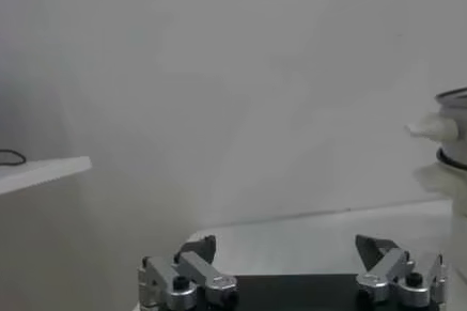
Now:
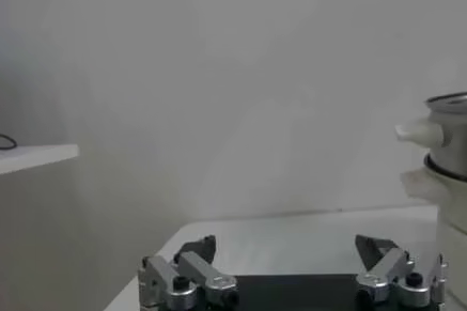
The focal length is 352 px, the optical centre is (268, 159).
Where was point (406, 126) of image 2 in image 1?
[418, 122]
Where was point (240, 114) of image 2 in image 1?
[246, 119]
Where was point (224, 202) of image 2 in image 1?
[234, 207]
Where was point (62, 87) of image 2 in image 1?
[66, 100]
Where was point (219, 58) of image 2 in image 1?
[222, 64]
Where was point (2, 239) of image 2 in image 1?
[11, 256]
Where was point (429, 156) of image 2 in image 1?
[441, 151]
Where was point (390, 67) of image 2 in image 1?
[392, 66]
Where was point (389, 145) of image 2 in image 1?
[395, 143]
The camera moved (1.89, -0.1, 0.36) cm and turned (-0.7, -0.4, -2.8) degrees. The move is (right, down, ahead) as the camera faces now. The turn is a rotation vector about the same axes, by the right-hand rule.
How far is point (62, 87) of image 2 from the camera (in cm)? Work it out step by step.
In image 1: (66, 100)
Lens distortion: small
Corrected for the turn = (66, 100) rotated by (0.7, 0.4, 2.8) degrees = (72, 86)
Shift in x = 72 - 62 = 10 px
Pixels from centre = 72 - 268 = -196 px
Depth = (focal length × move right - pixels from centre × move ahead) / shift = (352 × 1.89 - (-196) × 0.36) / 10 = (665.28 - (-70.56)) / 10 = 735.84 / 10 = 73.6 cm
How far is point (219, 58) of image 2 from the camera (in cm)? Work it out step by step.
In image 1: (222, 64)
Lens distortion: small
Corrected for the turn = (222, 64) rotated by (0.7, 0.4, 2.8) degrees = (229, 57)
Shift in x = 229 - 219 = 10 px
Pixels from centre = 229 - 268 = -39 px
Depth = (focal length × move right - pixels from centre × move ahead) / shift = (352 × 1.89 - (-39) × 0.36) / 10 = (665.28 - (-14.04)) / 10 = 679.32 / 10 = 67.9 cm
